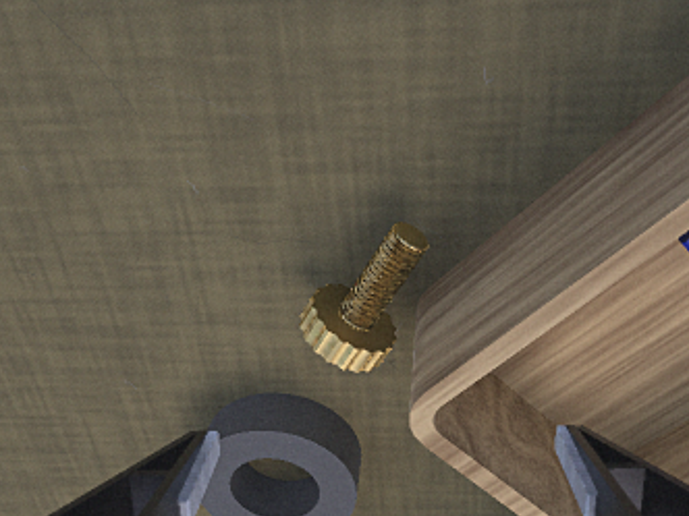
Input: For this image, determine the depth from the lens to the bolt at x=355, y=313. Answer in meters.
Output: 0.230 m
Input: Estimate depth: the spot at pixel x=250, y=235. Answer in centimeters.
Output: 24.3 cm
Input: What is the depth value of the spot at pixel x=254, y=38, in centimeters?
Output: 21.1 cm
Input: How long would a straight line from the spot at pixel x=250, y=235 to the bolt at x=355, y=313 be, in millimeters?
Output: 41 mm
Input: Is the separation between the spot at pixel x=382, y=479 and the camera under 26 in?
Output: yep
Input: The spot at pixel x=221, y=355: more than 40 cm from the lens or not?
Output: nope
